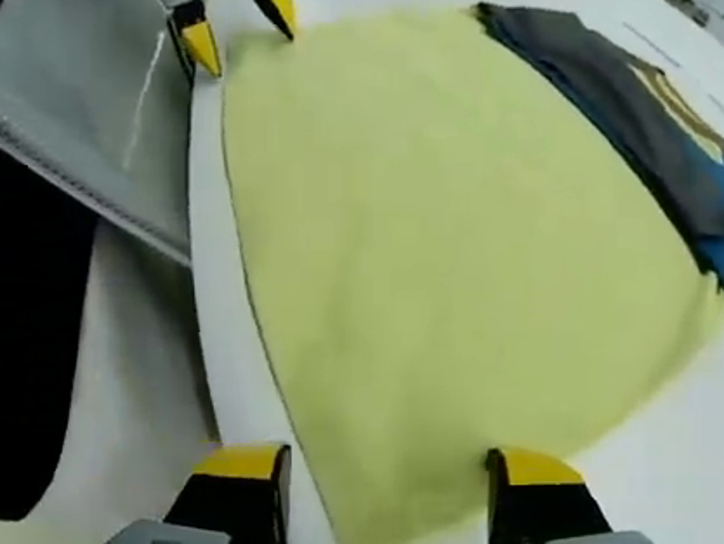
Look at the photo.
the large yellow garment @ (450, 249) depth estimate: 159 millimetres
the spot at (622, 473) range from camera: 105 millimetres
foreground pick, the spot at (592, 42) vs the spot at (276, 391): the spot at (276, 391)
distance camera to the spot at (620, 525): 94 millimetres
